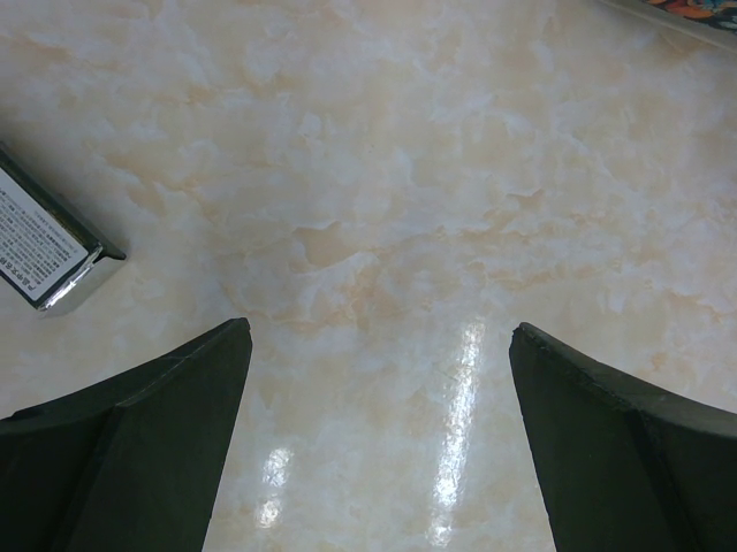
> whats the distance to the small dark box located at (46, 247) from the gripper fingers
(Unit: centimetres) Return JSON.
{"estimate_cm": 18.8}
